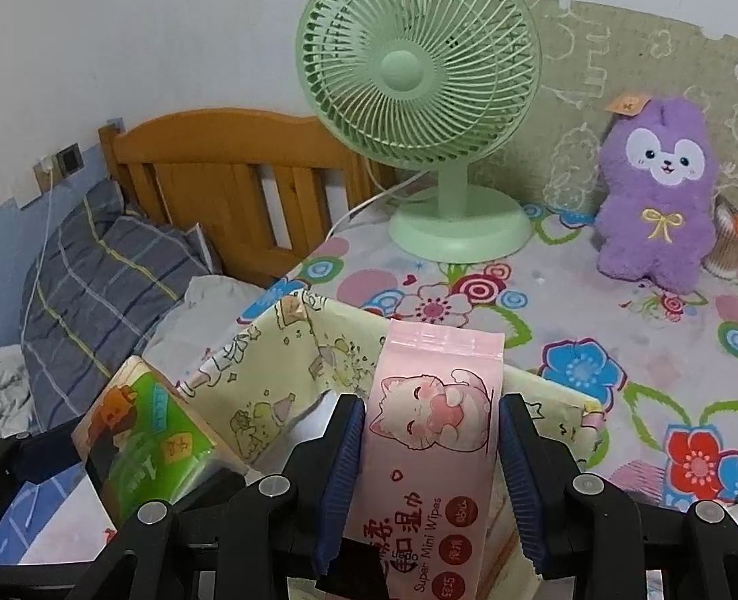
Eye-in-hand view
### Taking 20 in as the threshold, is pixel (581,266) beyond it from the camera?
no

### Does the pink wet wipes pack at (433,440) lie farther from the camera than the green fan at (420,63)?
no

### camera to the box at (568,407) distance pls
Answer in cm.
The estimated depth of the box at (568,407) from the camera is 18 cm.

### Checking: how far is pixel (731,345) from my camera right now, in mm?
Measured from the camera, pixel (731,345) is 283 mm away.

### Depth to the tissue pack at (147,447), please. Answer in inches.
Along the camera's viewing axis, the tissue pack at (147,447) is 5 in out.

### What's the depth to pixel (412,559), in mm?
Pixel (412,559) sits 97 mm from the camera.

